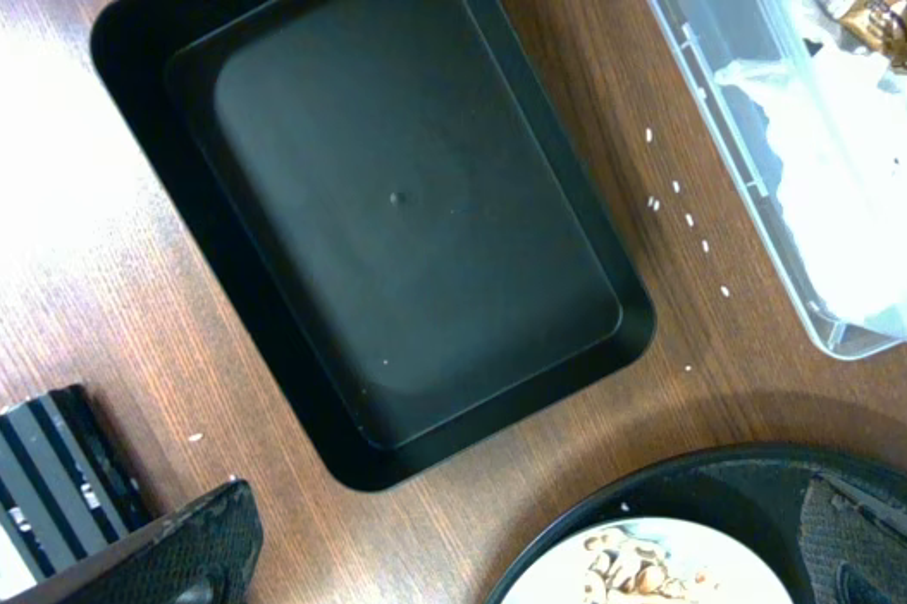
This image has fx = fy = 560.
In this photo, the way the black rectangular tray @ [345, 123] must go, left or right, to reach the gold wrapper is right.
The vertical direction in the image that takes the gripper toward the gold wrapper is up.
